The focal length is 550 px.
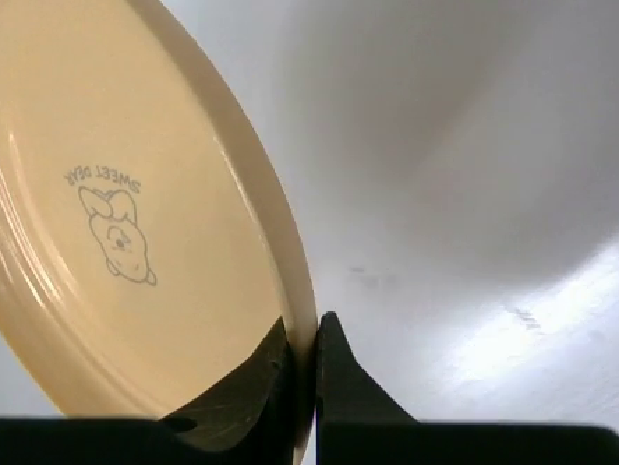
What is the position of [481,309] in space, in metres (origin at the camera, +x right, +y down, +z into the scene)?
(0.089, 0.040, 0.278)

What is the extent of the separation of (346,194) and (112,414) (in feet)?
0.573

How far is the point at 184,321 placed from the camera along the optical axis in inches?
7.44

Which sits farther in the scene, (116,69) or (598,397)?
(598,397)

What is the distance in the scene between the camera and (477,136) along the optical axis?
267 mm

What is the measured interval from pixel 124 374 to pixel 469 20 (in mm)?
224

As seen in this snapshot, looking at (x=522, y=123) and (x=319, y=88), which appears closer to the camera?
(x=522, y=123)

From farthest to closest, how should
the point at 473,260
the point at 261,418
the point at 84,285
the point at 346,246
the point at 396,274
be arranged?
the point at 346,246 → the point at 396,274 → the point at 473,260 → the point at 84,285 → the point at 261,418

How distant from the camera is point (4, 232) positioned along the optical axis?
23.2cm

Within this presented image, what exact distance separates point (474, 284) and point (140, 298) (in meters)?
0.166

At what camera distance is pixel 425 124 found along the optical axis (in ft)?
0.938

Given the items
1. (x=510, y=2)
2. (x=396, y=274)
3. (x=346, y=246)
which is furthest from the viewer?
(x=346, y=246)

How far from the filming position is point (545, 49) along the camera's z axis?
241mm

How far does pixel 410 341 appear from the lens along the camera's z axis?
31.0 centimetres

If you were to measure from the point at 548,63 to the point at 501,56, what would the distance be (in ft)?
0.075

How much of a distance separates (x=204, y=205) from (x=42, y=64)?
0.071 metres

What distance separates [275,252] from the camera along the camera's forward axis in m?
0.121

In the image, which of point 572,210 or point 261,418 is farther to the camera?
point 572,210

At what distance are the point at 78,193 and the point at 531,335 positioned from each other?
0.211m

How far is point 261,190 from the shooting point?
12.2 centimetres

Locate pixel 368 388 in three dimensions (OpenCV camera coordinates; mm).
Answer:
(10, 26, 91)

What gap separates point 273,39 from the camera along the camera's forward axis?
0.351m

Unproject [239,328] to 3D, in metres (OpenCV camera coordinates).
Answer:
(-0.022, 0.030, 0.169)
